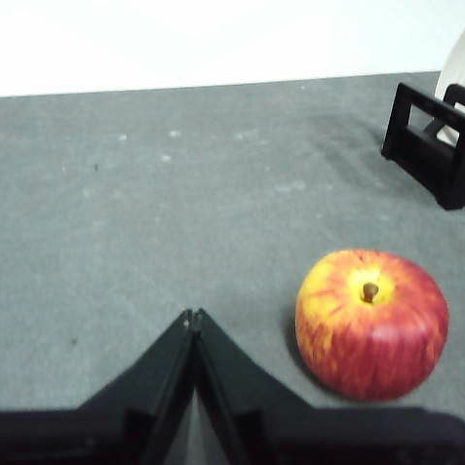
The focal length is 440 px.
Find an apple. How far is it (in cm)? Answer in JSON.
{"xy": [371, 312], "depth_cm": 20.6}
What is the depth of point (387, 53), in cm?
73.6
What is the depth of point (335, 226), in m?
0.377
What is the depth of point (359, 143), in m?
0.518
